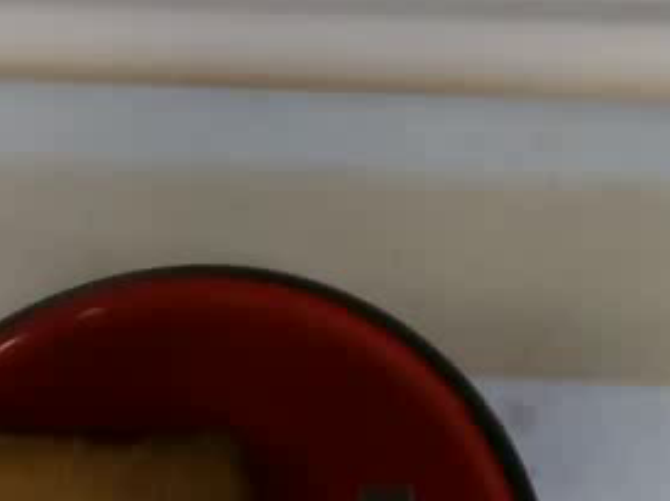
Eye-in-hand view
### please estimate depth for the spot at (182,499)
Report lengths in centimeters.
32.1 cm

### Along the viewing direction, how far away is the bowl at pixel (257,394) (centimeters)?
33.9 cm

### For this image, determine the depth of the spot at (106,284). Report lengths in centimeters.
33.4 cm

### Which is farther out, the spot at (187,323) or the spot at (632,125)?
the spot at (632,125)

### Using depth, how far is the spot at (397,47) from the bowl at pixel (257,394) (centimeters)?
9.7 cm

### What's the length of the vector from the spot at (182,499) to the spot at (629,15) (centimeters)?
14.0 cm

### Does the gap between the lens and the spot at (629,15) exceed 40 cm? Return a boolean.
false

